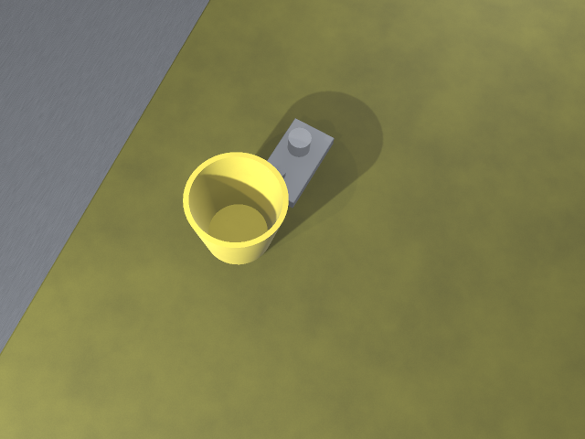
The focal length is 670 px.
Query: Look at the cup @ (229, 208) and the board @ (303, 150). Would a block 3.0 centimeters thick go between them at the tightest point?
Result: nope
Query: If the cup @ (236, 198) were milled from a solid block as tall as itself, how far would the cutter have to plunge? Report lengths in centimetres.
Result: 6.9
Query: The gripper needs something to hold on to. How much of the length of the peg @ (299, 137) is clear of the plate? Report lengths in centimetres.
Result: 1.7
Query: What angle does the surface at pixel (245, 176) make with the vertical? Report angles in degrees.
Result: 9
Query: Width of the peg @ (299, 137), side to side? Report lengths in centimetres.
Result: 2.1
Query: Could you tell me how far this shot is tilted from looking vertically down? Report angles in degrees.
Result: 23
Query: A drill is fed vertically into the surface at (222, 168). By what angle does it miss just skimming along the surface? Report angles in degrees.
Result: 9
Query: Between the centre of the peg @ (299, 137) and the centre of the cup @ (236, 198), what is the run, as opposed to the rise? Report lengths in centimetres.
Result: 9.8
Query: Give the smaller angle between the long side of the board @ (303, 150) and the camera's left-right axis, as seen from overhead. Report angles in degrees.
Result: 61
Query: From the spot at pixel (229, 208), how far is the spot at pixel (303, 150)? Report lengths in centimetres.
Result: 8.4
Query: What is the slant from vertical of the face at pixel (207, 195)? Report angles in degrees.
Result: 9
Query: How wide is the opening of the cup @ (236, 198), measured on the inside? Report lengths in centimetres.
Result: 7.5
